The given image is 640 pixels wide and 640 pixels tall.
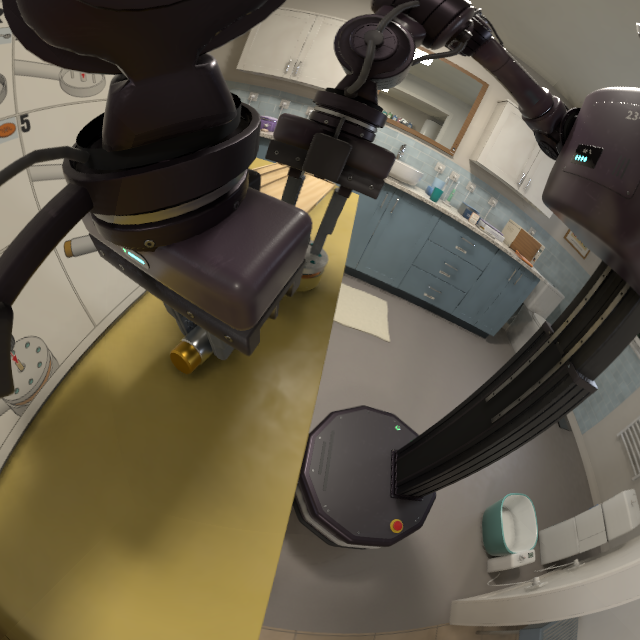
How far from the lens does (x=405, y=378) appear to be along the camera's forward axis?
1543 mm

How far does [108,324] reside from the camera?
0.17 m

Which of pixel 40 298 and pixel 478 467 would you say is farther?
pixel 478 467

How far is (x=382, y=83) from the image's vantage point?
0.561 ft

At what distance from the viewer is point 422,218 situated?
1.74 meters

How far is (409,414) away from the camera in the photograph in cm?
134.9

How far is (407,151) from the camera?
1.88 m

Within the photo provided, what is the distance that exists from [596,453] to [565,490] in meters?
0.73

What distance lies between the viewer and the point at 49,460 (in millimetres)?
91

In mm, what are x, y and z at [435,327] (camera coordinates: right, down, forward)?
(947, 62, 2106)

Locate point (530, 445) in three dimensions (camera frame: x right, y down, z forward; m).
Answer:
(1.574, 0.939, 1.465)

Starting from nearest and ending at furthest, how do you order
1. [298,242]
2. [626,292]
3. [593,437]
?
[298,242] < [626,292] < [593,437]

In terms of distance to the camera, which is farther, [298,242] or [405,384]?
[405,384]

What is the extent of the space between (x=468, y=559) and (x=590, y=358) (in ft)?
3.82

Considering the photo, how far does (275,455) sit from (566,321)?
56.5 centimetres

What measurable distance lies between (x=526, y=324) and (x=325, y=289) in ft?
9.66

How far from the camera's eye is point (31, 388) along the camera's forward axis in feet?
0.33

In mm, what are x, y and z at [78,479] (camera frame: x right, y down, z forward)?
(-141, 93, 95)

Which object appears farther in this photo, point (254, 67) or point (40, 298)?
point (254, 67)

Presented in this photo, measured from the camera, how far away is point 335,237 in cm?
44.8

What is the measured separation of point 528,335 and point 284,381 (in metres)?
2.99

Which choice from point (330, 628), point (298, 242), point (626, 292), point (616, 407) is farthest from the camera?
point (616, 407)

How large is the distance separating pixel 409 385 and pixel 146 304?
152.2cm
